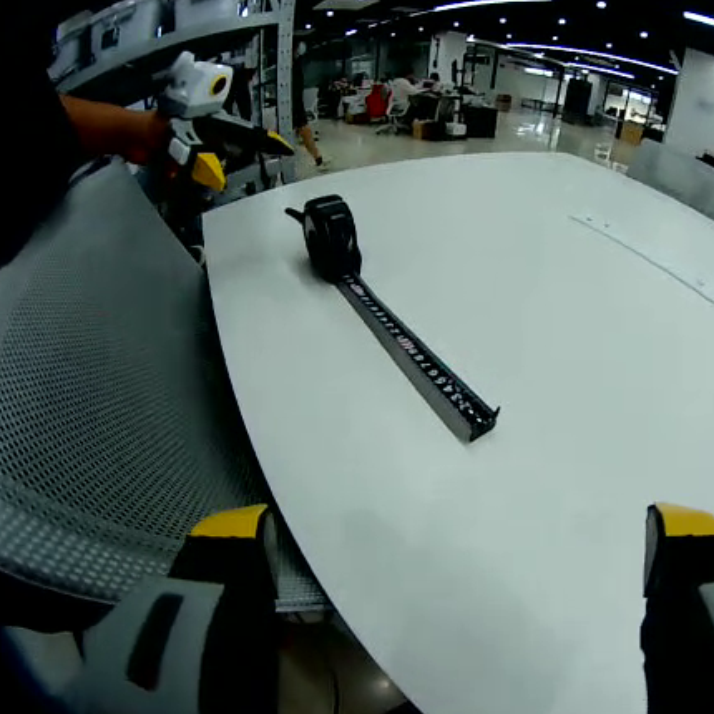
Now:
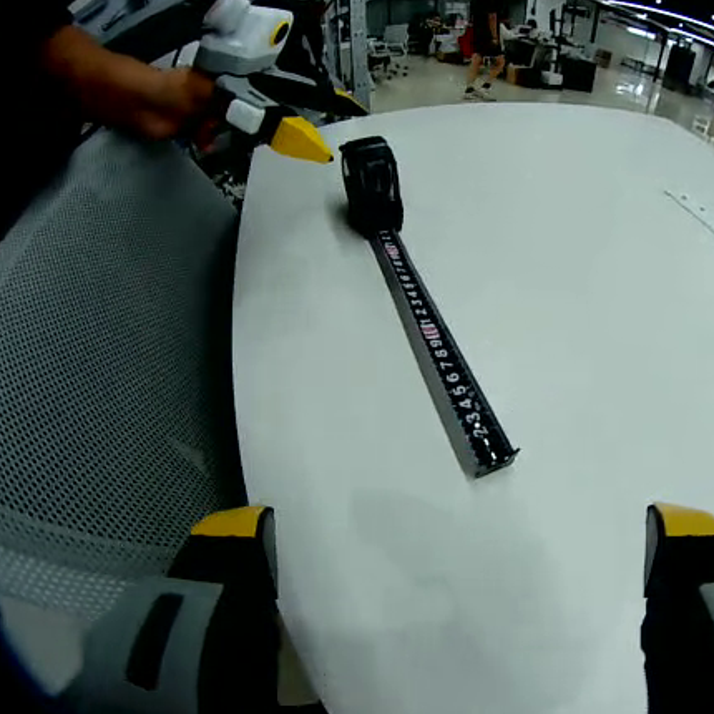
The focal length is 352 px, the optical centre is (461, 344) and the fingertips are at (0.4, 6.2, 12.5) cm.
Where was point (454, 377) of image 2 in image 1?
[434, 372]
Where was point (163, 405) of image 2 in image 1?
[170, 413]
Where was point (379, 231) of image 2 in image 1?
[343, 276]
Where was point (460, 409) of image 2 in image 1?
[445, 393]
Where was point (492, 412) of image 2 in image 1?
[470, 390]
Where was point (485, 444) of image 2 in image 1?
[470, 413]
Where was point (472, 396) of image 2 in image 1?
[451, 382]
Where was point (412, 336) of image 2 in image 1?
[392, 350]
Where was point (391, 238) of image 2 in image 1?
[354, 280]
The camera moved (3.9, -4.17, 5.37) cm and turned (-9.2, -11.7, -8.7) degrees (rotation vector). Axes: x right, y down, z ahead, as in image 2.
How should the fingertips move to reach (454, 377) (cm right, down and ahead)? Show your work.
In image 1: (434, 372)
Lens distortion: small
With the camera's turn undone = (434, 372) rotated by (9.2, 11.7, 8.7) degrees = (506, 316)
Parallax in y = 316 - 377 = -61 px
Pixels from centre = 316 - 344 = -28 px
Depth = (focal length * move down - pixels from centre * move ahead) / parallax = (352 * (-4.17) - (-28) * 5.37) / (-61) = (-1467.84 - (-150.36)) / (-61) = -1317.48 / (-61) = 21.6 cm
Right of the camera = (x - centre x) * depth / focal length = (454 - 461) * 21.6 / 352 = -0.4 cm
Down from the camera = (y - centre y) * depth / focal length = (377 - 344) * 21.6 / 352 = 2.0 cm
Offset = (right, down, depth) - fingertips = (-0.4, 2.0, 21.6) - (0.4, 6.2, 12.5) = (-0.8, -4.2, 9.1) cm
Between the fingers? no
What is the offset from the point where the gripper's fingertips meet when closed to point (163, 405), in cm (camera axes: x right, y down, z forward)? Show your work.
In image 1: (170, 413)
Lens distortion: too large to triangulate
Depth ≈ 17.0 cm
Right of the camera ≈ -20.0 cm
Down from the camera ≈ 4.1 cm
Offset = (right, down, depth) - fingertips = (-20.0, 4.1, 17.0) - (0.4, 6.2, 12.5) = (-20.4, -2.1, 4.5) cm
Between the fingers? no
